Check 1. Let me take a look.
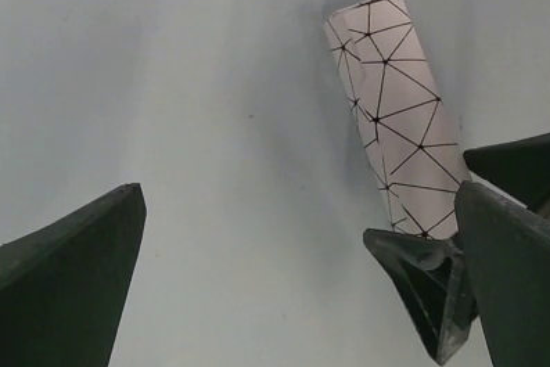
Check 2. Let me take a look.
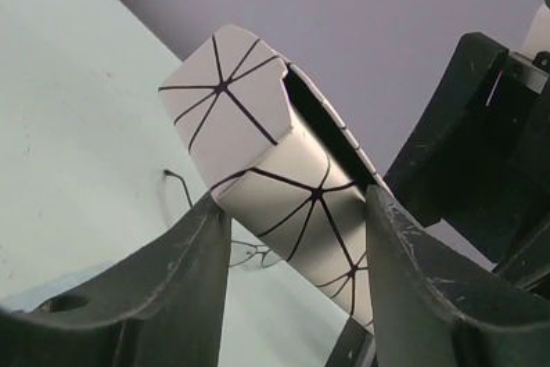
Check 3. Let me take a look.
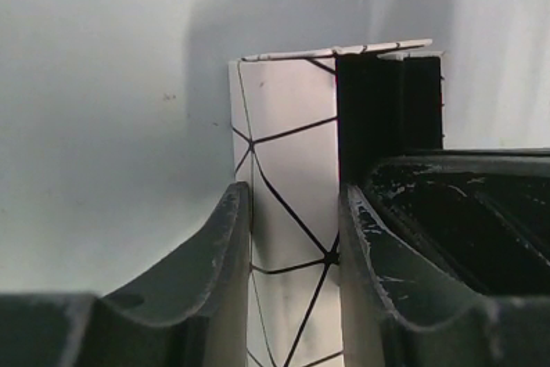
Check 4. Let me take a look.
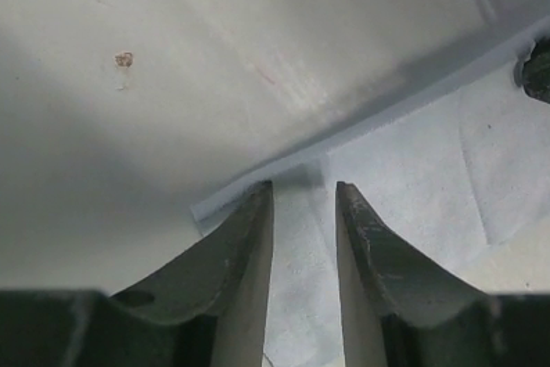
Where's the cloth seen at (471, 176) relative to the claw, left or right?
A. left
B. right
B

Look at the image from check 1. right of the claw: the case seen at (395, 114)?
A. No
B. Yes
B

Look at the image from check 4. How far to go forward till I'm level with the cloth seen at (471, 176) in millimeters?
17mm.

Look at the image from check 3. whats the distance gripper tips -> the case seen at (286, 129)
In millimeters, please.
19mm.

